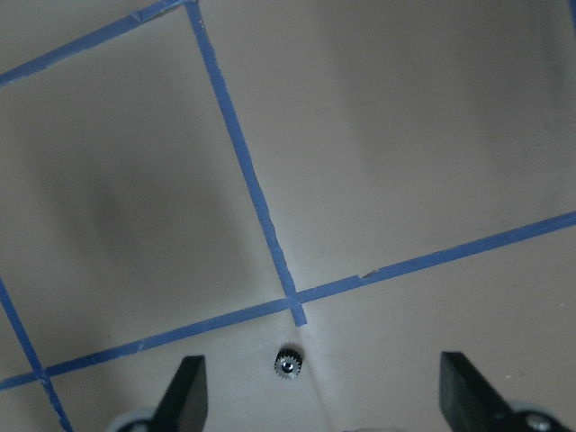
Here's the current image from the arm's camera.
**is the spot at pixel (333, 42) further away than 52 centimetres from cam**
No

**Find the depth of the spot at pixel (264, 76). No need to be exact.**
30 centimetres

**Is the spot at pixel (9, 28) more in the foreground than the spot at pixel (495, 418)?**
No

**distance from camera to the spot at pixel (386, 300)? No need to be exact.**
33 centimetres

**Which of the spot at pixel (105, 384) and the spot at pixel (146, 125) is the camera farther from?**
The spot at pixel (105, 384)

